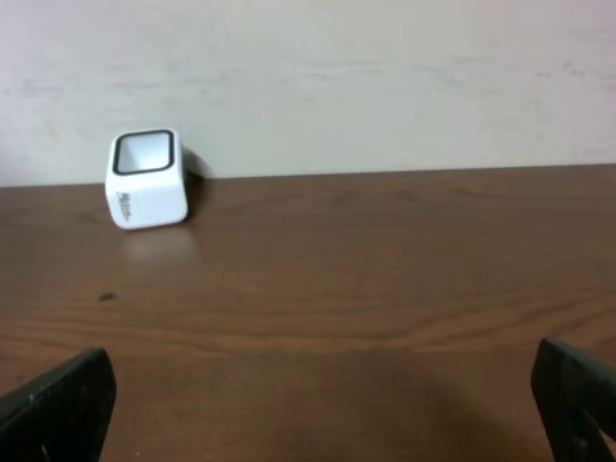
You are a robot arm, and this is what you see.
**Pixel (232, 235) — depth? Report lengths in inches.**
Roughly 18.7 in.

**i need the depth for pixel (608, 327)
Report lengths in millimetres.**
That's 319 mm.

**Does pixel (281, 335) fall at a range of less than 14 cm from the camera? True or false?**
False.

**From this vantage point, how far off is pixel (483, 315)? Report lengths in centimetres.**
34.1 cm.

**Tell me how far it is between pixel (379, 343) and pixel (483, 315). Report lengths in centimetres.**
Just about 9.3 cm.

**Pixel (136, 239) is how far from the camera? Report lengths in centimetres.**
I'd estimate 48.5 cm.

